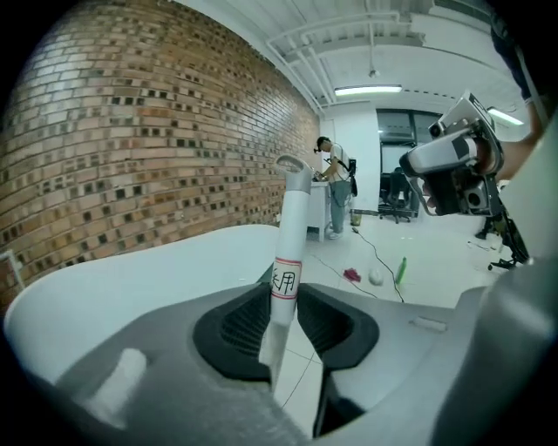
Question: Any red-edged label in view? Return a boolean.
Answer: True

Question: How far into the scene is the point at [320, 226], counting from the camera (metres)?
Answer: 1.71 m

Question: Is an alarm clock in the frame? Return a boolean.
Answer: False

